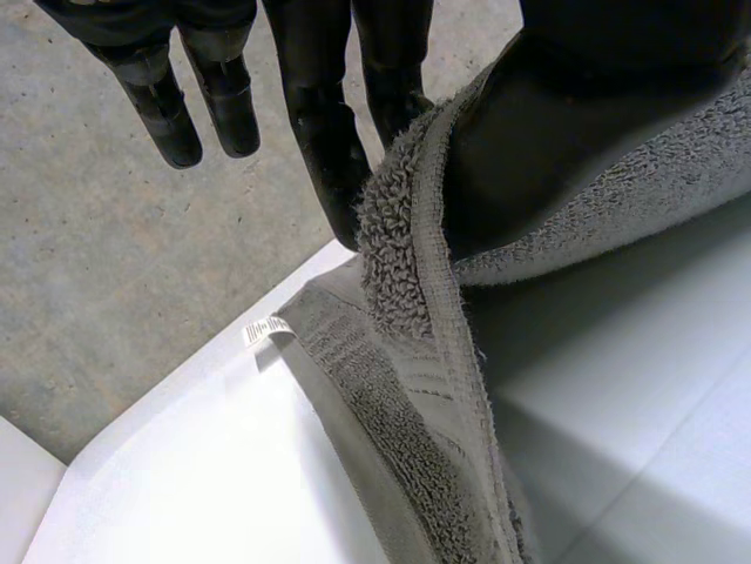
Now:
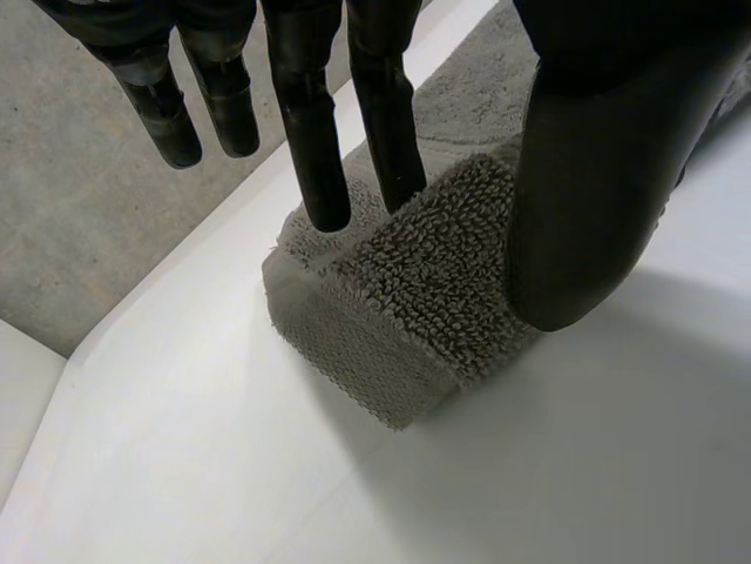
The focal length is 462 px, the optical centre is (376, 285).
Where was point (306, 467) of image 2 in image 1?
out of view
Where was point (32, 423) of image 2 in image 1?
[20, 546]
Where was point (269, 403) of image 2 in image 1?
out of view
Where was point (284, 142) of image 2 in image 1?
[308, 260]
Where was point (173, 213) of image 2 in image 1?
[194, 322]
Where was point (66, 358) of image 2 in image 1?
[66, 465]
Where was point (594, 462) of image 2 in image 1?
out of view
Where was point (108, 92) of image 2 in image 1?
[151, 210]
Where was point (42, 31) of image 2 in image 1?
[102, 157]
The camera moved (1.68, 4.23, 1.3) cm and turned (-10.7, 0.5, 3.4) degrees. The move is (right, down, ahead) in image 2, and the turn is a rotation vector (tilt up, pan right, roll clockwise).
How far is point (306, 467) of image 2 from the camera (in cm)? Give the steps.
Same point in image 1: out of view, so can't triangulate
Estimated depth: about 14.6 cm
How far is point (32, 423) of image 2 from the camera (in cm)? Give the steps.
Same point in image 1: (20, 546)
Lens distortion: small
With the camera's turn undone = (20, 546) rotated by (10.7, -0.5, -3.4) degrees = (56, 462)
Parallax in y = 462 - 423 = 39 px
Pixels from centre = 462 - 285 = 177 px
Depth = (focal length * move down - pixels from centre * move ahead) / parallax = (462 * 4.23 - 177 * 1.3) / 39 = (1954.26 - 230.1) / 39 = 1724.16 / 39 = 44.2 cm
